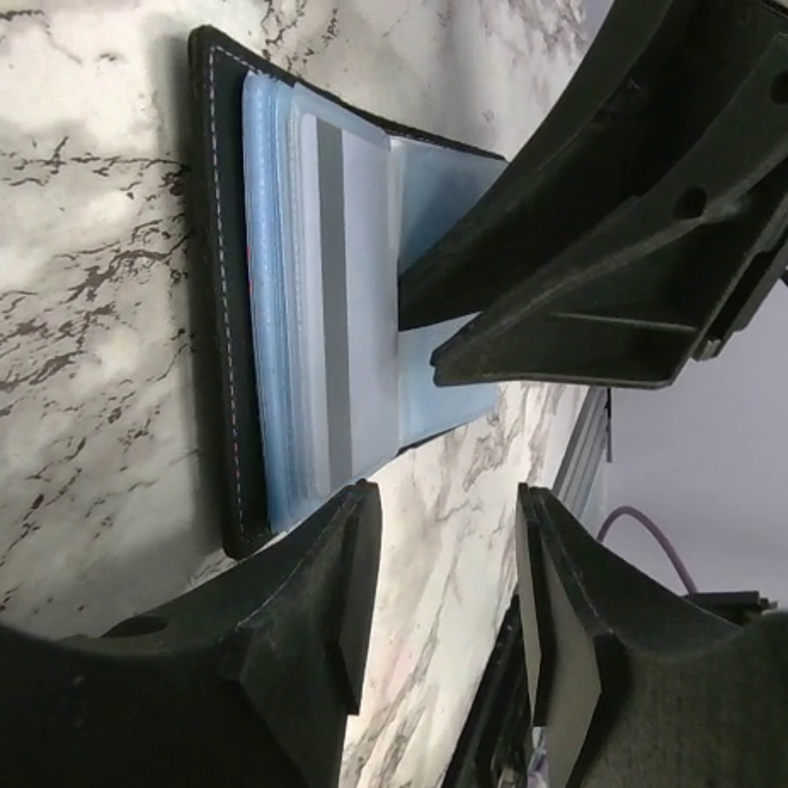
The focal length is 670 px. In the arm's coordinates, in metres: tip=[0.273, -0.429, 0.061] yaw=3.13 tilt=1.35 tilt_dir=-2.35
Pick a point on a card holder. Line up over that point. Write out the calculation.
Card holder: pixel (220, 60)
Where the gripper would land: (274, 488)
Offset right in the image ≈ -0.030 m
Offset up in the image ≈ 0.088 m
Image right, in the arm's axes = (cos(yaw), sin(yaw)) = (cos(3.13), sin(3.13)) = (-1.000, 0.012)
Image up, in the arm's axes = (-sin(yaw), cos(yaw)) = (-0.012, -1.000)
Move = offset right * image right + offset up * image up = -0.030 * (-1.000, 0.012) + 0.088 * (-0.012, -1.000) = (0.029, -0.088) m
Target = tip + move = (0.273, -0.429) + (0.029, -0.088) = (0.302, -0.517) m
Length of the move = sqrt(0.029^2 + (-0.088)^2) = 0.093 m
Lined up already (within 0.02 m)? 0.093 >= 0.02, so no
